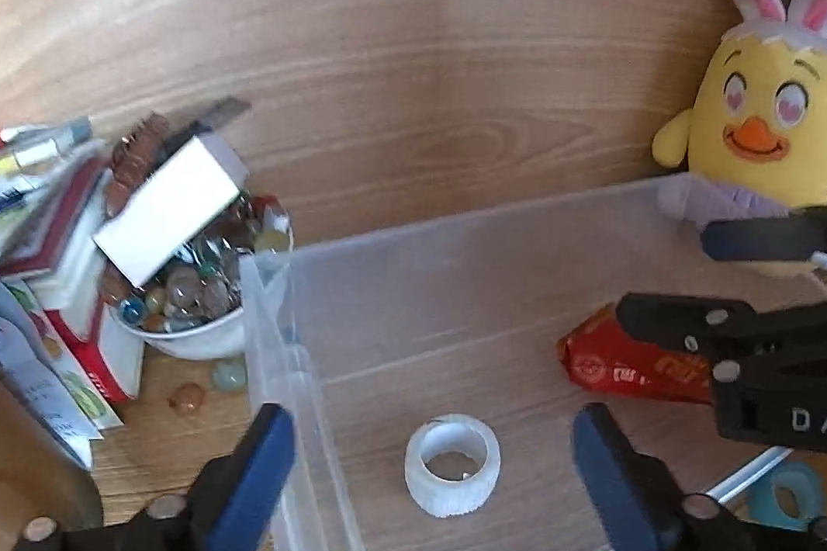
Someone named the side of the white tape roll at pixel x=455, y=432 that the red packet at pixel x=600, y=355 is on and got it wrong. Which side did they name, right or left? left
To check whether a tray fits between them, you run a ruler from the red packet at pixel x=600, y=355 toward the white tape roll at pixel x=455, y=432. Which way in the picture does it point, left or right? left
